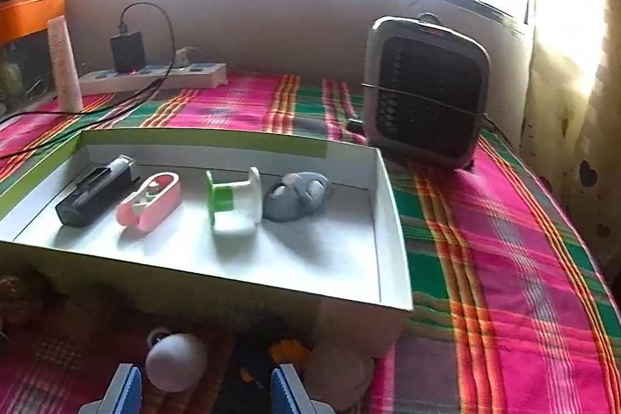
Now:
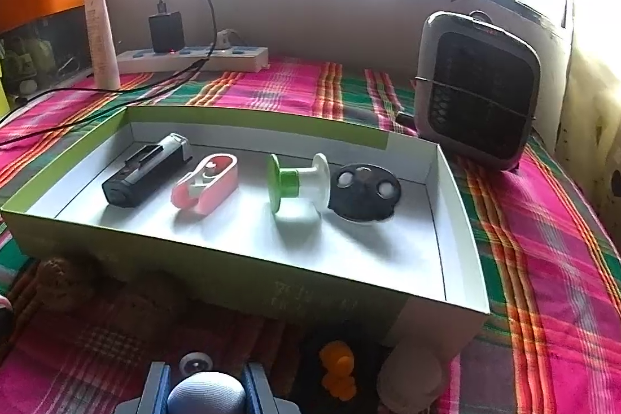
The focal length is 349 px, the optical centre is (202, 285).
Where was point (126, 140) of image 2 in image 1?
[82, 162]
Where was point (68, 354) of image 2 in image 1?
[22, 363]
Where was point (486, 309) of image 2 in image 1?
[409, 306]
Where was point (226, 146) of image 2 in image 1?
[173, 164]
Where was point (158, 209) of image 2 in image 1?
[105, 228]
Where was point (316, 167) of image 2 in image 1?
[250, 180]
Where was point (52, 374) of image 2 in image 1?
[9, 381]
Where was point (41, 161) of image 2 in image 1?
[4, 185]
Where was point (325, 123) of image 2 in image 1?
[266, 137]
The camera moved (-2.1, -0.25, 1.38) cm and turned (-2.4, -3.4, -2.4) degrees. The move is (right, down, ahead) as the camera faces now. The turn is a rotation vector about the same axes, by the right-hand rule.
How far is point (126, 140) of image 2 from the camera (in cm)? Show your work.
Match in image 1: (82, 162)
Lens distortion: too large to triangulate
Depth ≈ 26.2 cm
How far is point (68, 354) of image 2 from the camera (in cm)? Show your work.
Match in image 1: (22, 363)
Lens distortion: too large to triangulate
Depth ≈ 14.8 cm
